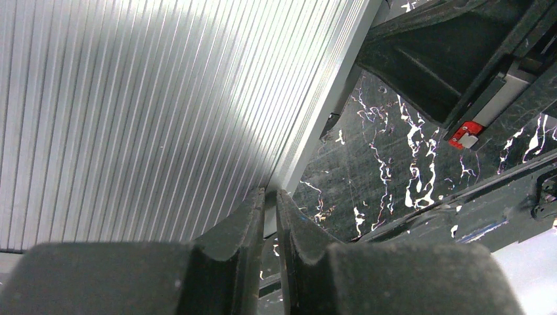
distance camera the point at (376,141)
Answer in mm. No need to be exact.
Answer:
Roughly 278 mm.
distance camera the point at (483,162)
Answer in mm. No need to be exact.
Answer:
Roughly 334 mm.
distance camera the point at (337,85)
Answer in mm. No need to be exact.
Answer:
Roughly 134 mm.
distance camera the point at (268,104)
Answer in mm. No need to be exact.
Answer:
Roughly 128 mm.
